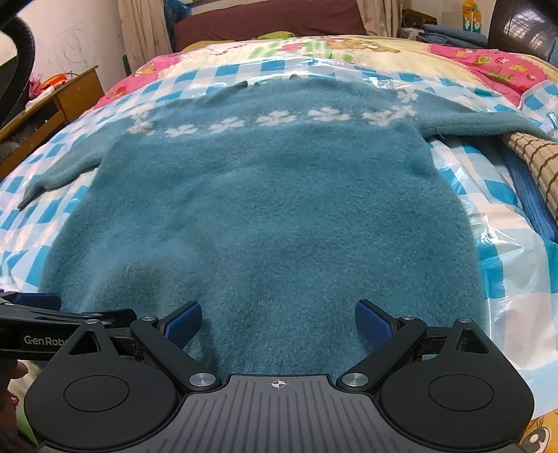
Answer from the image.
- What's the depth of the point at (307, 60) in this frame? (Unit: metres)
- Around 0.51 m
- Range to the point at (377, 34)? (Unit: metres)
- Around 1.42 m
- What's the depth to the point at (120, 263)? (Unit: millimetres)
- Around 193 mm
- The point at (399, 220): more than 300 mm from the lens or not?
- No
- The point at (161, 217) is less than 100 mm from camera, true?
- No
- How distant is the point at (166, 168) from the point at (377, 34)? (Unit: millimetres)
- Around 2063 mm
